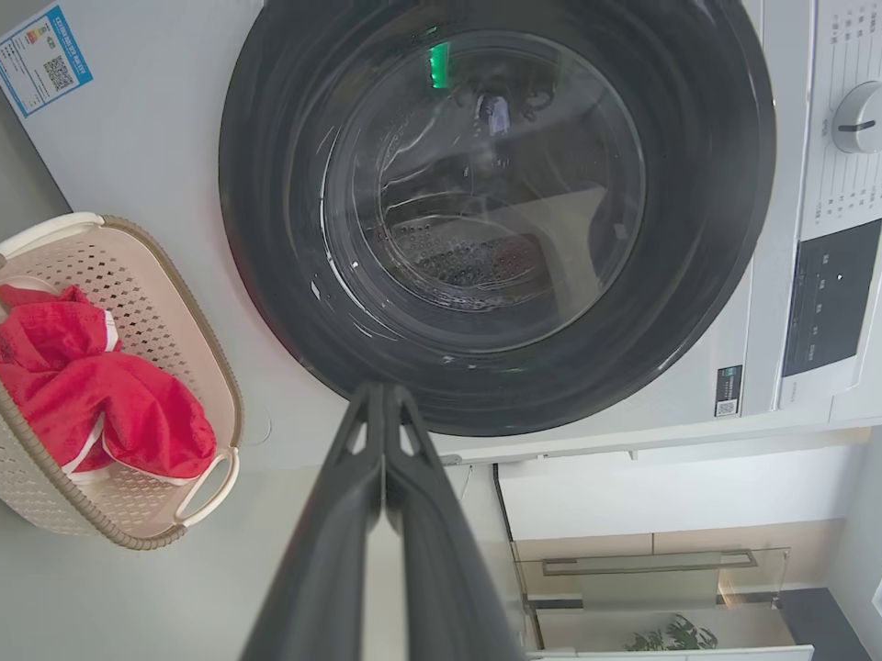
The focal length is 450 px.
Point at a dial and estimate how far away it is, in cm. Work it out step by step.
Location: (870, 117)
Edge pixels: (872, 81), (872, 152)
Size in pixels = 152 - 81 = 71 px
Physical size: about 5.0 cm
Distance from the camera = focal length * physical size / size in pixels = 450 * 5.0 / 71 = 31.7 cm
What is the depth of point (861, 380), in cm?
44.4
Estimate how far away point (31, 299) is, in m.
0.409
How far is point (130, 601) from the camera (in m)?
0.522
